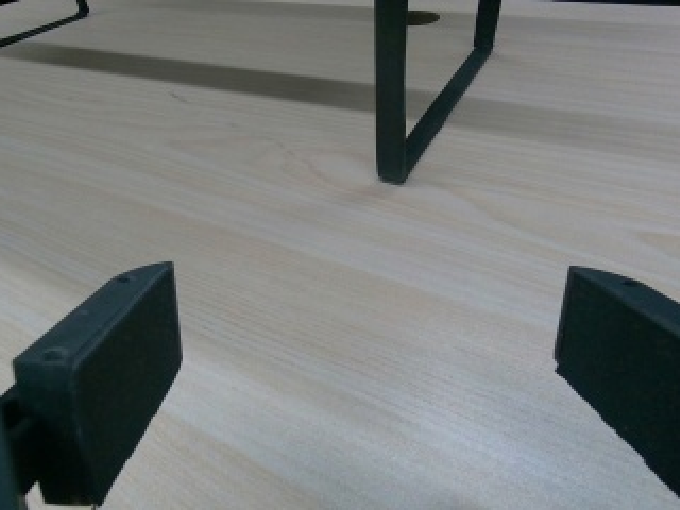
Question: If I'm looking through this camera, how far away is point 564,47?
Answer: about 0.256 m

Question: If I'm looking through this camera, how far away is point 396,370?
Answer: about 0.105 m

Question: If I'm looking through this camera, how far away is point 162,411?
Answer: about 0.100 m

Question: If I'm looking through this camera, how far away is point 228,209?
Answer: about 0.157 m

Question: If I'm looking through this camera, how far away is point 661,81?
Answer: about 0.215 m

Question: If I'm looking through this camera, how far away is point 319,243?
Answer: about 0.140 m

